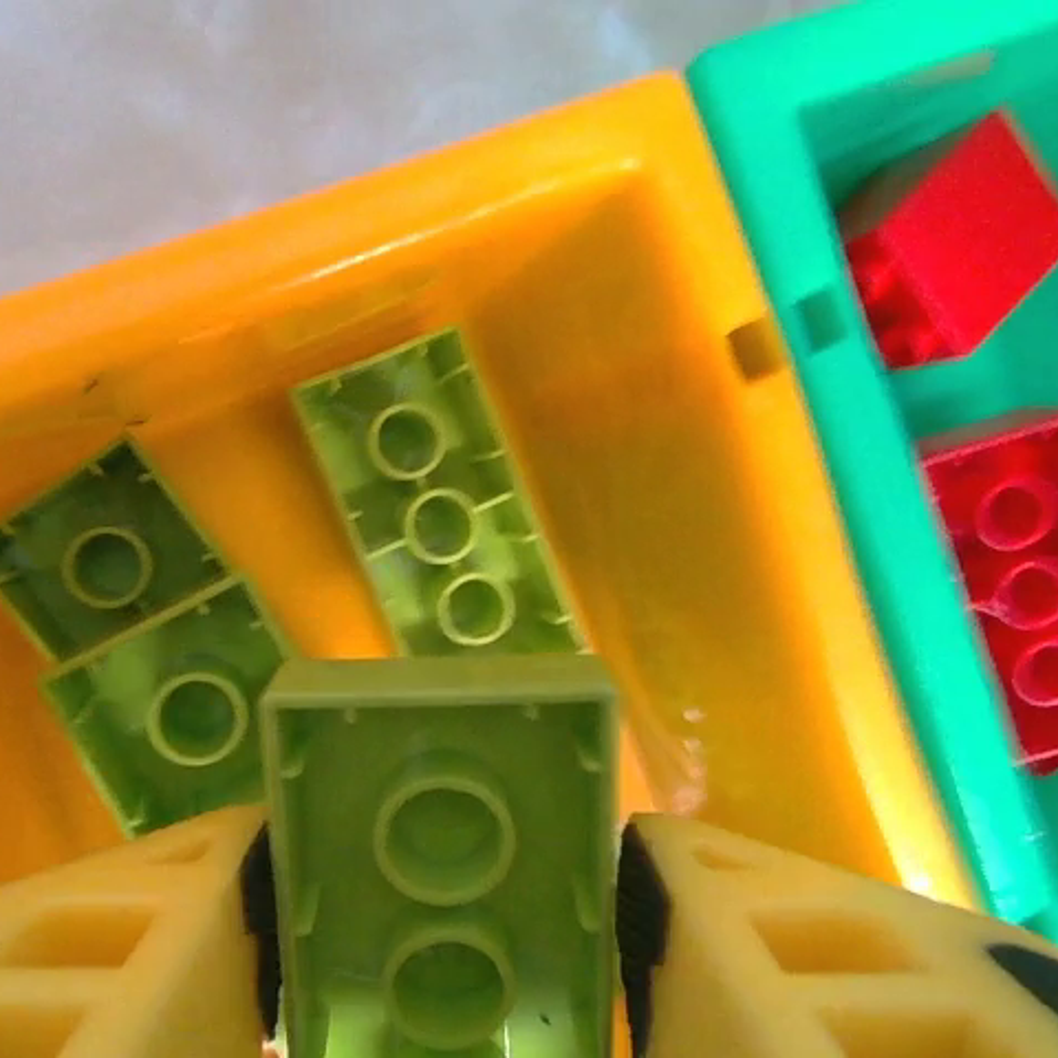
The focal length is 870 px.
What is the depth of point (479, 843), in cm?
8.4
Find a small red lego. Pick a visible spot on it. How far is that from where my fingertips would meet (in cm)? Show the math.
Where the fingertips would meet: pixel (453, 852), depth ≈ 9.4 cm
Small red lego: pixel (957, 230), depth ≈ 16.3 cm
Forward = object depth − fingertip depth = 16.3 − 9.4 = 6.9 cm
Right of the fingertips ≈ 9.6 cm
Down from the fingertips ≈ -9.2 cm
Straight-line distance = √(forward² + right² + down²) = √(6.9² + 9.6² + (-9.2)²) = 15.0 cm
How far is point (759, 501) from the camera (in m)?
0.11
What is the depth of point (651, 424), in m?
0.12
